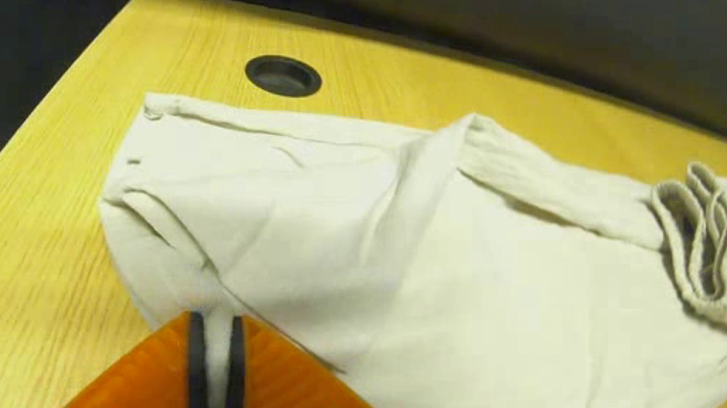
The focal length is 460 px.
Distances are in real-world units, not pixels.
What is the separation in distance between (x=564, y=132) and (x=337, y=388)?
0.363 meters

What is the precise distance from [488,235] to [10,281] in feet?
0.720

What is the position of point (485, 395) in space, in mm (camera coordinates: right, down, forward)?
(56, 90, 170)

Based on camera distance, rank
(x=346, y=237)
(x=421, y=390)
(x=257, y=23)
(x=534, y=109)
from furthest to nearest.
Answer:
(x=534, y=109) > (x=257, y=23) > (x=346, y=237) > (x=421, y=390)

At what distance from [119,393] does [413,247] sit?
14.3 centimetres

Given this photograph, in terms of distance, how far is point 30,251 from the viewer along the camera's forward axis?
0.140 meters

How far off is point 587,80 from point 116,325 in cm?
54.0

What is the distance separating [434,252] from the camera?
21.4 cm

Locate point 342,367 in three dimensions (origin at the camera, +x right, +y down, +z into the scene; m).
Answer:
(-0.004, 0.069, 0.160)

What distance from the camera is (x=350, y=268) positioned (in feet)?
0.611

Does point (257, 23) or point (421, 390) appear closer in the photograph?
point (421, 390)

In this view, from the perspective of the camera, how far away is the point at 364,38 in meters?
0.390

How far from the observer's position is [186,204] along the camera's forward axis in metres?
0.174

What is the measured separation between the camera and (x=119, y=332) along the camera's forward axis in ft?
0.458

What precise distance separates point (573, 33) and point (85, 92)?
458 millimetres

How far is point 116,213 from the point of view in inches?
6.49

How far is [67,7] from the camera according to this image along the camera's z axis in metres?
0.293

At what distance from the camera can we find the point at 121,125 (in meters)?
0.210

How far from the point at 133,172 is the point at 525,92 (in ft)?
1.243

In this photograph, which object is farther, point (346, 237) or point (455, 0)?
point (455, 0)

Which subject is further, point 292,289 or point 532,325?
point 532,325

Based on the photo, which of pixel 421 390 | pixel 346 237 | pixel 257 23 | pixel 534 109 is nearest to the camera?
pixel 421 390

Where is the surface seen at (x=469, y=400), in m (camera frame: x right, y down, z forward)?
(0.049, 0.090, 0.167)
